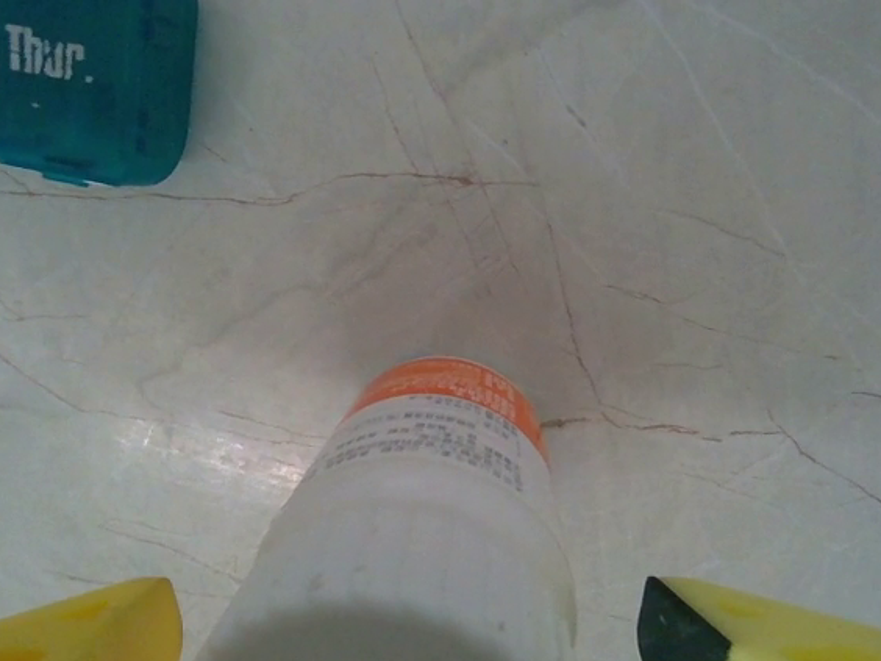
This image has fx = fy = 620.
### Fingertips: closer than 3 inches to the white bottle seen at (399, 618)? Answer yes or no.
Yes.

